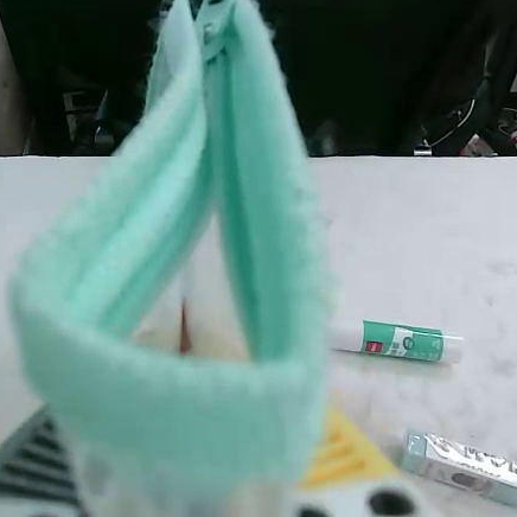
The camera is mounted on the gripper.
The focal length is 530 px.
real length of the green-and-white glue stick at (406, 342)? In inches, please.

3 inches end to end.

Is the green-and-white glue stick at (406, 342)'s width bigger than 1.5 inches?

nope

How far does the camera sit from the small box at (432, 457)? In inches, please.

About 11 inches.

